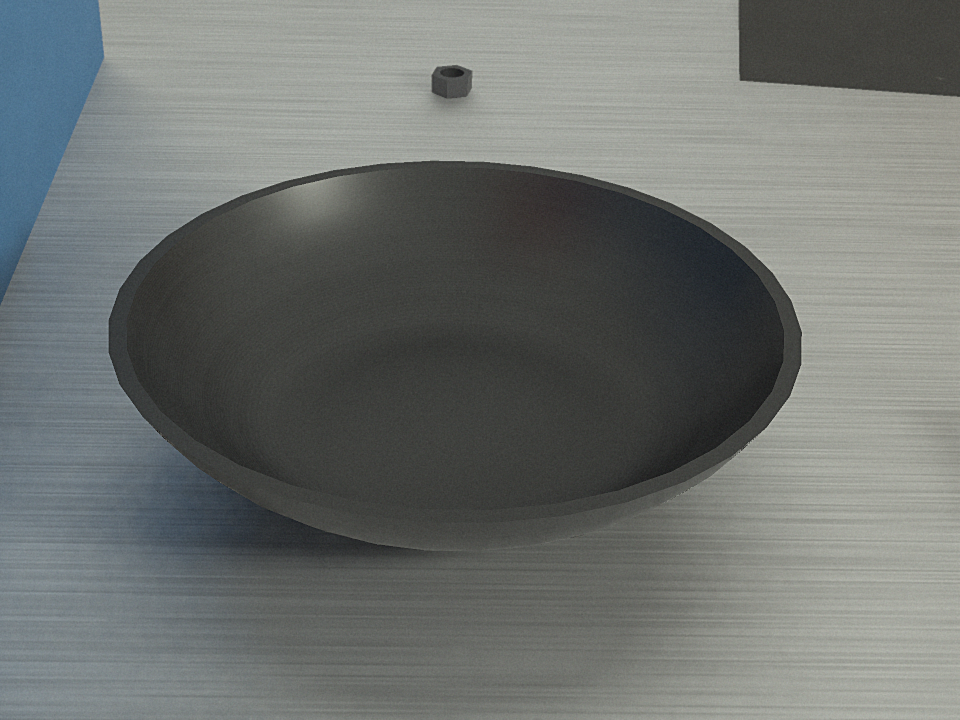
The distance between the lens and the bowl at (454, 351) is 12.4 inches.
From where the picture was taken, the spot at pixel (514, 412) is about 11.7 inches away.
Judging by eye, the nut at (451, 81) is 16.6 inches from the camera.
The spot at pixel (957, 498) appears at a camera distance of 11.2 inches.
Measured from the camera, the closer of the spot at pixel (82, 662) and the spot at pixel (545, 230) is the spot at pixel (82, 662).
Of the spot at pixel (261, 379) and the spot at pixel (229, 149), the camera is farther from the spot at pixel (229, 149).
From the viewpoint of this photo, the spot at pixel (386, 633) is 10.0 inches away.
